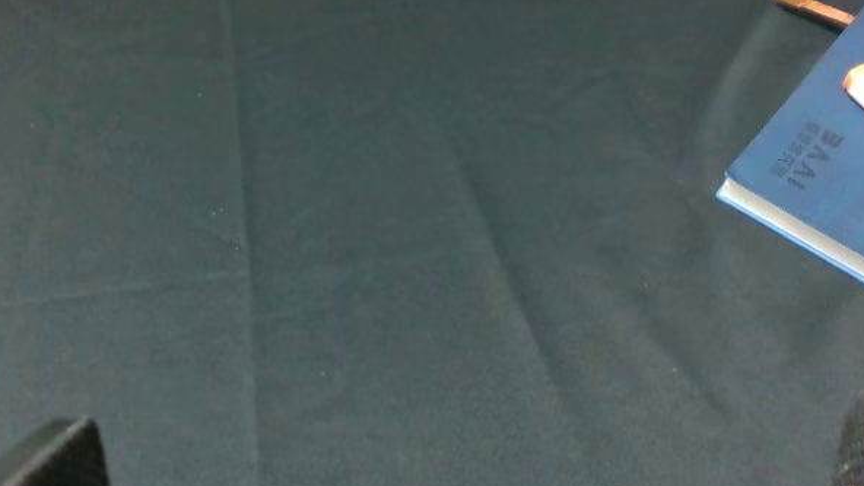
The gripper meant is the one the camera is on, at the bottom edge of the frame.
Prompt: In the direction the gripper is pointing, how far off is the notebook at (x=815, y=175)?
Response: 30.4 centimeters

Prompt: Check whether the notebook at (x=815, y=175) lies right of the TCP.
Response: yes

